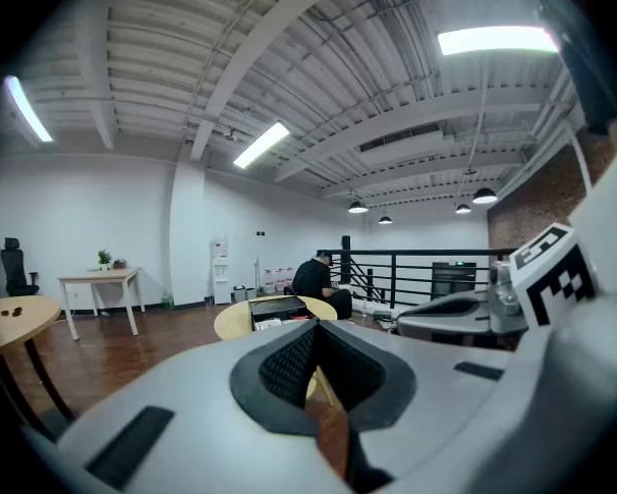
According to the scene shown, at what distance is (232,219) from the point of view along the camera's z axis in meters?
2.99

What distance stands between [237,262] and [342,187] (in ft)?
11.13

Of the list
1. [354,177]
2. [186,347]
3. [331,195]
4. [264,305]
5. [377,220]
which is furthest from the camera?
[377,220]

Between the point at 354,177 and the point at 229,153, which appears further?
the point at 354,177

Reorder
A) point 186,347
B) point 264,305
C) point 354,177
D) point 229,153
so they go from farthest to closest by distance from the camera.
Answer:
point 354,177 → point 229,153 → point 186,347 → point 264,305

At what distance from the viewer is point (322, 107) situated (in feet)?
5.61

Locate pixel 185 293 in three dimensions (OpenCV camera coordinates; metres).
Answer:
(-2.125, 0.813, 2.230)

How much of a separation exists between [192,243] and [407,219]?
662.0cm

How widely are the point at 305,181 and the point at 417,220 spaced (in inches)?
173.17

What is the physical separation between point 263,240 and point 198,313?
1991mm

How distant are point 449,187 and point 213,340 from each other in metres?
6.66

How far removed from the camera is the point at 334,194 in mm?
4435

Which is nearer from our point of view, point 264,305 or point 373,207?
point 264,305

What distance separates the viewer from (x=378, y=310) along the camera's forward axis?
203.1 cm

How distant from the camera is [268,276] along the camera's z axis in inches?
134.32

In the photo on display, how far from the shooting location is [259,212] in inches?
134.42

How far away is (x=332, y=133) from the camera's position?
229.1cm

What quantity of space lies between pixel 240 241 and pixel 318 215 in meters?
2.54

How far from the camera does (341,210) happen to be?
18.613 feet

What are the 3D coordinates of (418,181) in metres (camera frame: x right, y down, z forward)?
(3.360, -1.998, 3.845)

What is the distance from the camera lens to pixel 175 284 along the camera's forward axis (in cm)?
211.4

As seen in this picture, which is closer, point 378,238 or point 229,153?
point 229,153

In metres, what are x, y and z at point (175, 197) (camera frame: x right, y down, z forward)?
(-2.238, -0.825, 2.077)
